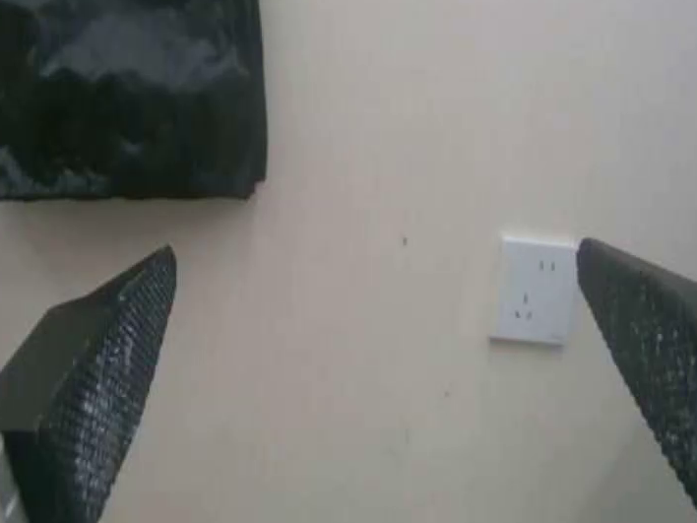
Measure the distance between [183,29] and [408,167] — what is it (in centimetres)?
24.1

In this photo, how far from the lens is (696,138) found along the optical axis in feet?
1.708

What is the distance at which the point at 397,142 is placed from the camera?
0.493m

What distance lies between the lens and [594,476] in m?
0.625

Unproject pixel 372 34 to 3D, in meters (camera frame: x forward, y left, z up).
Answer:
(0.464, -0.023, 0.166)

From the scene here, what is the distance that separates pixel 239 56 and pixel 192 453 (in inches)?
13.64

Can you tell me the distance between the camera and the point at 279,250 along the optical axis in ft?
1.709

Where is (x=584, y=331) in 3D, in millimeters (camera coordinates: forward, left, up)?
(569, -276, -61)

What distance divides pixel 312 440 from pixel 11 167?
37.5 centimetres

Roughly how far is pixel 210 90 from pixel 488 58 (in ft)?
0.900

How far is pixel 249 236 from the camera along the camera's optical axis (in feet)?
1.695

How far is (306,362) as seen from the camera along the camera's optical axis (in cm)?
54.7

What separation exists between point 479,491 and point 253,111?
44.0 cm

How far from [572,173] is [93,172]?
481 mm

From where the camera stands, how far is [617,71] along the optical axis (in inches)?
19.34

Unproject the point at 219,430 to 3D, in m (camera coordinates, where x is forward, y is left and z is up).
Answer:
(0.559, 0.152, -0.149)

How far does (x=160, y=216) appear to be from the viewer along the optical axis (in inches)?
20.04

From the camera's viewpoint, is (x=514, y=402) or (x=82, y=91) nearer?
(x=82, y=91)

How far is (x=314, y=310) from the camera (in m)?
0.537

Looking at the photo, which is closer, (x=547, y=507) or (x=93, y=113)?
(x=93, y=113)
